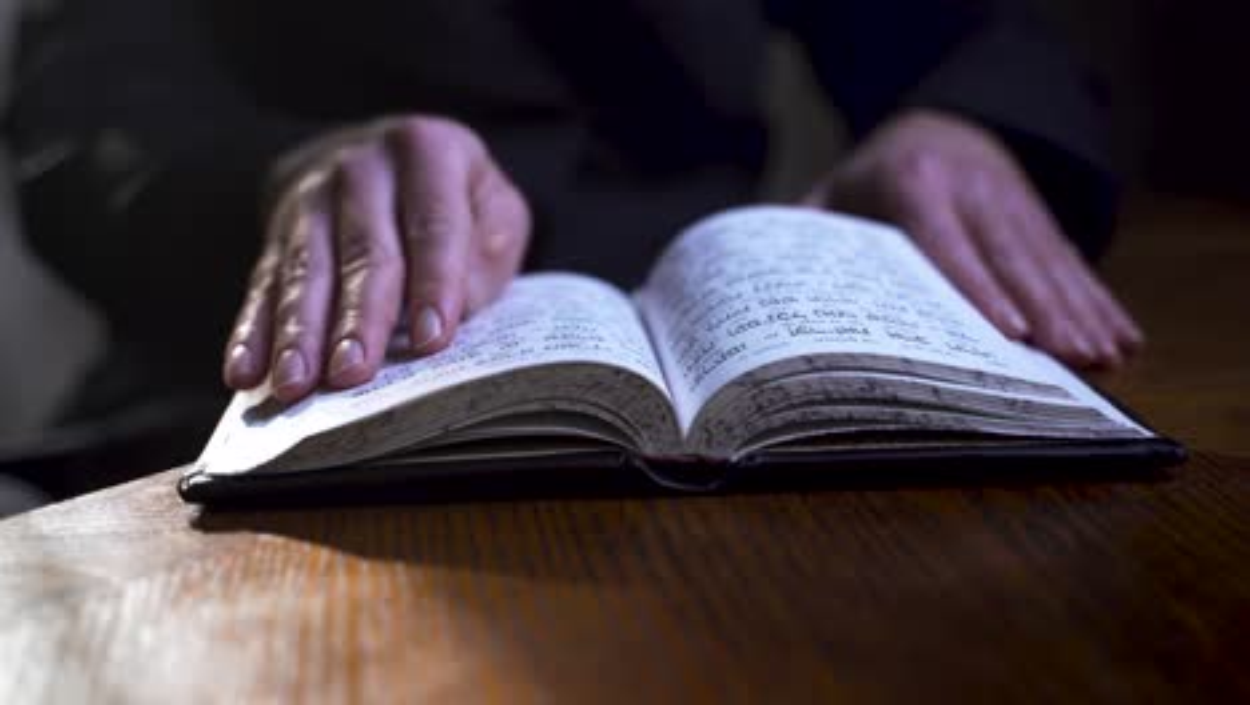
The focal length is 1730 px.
viewer distance to the open book at (x=695, y=375) (cm)	51
the surface at (x=1141, y=551) camera distance (cm)	47
distance from the surface at (x=1141, y=551) to the open book at (x=695, y=375) (cm)	14
the surface at (x=719, y=415) distance from lens (cm)	49
